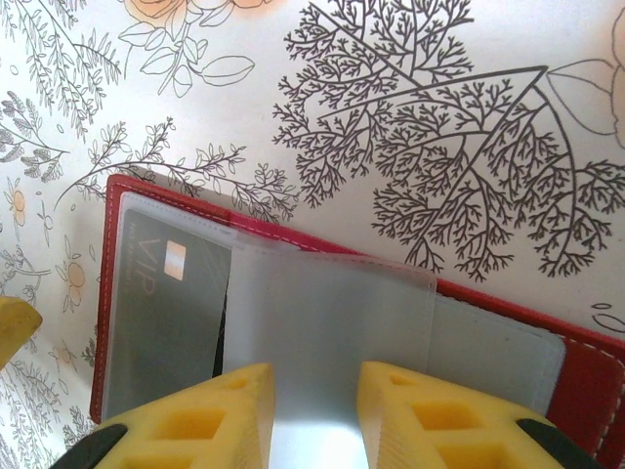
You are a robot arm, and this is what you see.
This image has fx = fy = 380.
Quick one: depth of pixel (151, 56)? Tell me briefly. Close to 12.7 cm.
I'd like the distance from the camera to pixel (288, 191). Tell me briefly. Its depth is about 10.5 cm.
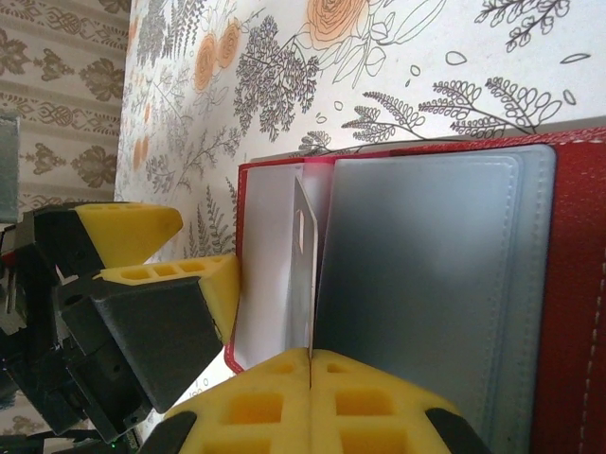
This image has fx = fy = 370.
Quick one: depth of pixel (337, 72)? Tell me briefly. Close to 13.9 cm.
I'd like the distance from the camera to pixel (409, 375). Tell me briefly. Its depth is about 9.7 cm.
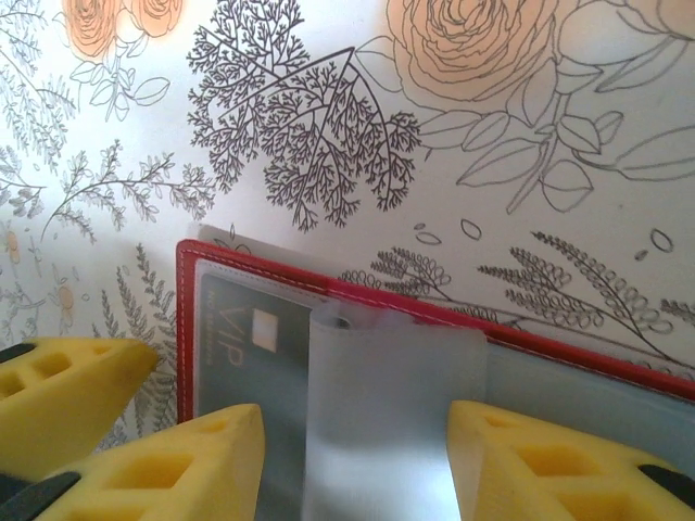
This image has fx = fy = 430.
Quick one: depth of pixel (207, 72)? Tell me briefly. Close to 12.9 cm.
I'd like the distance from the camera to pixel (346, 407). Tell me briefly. Its depth is about 9.5 cm.
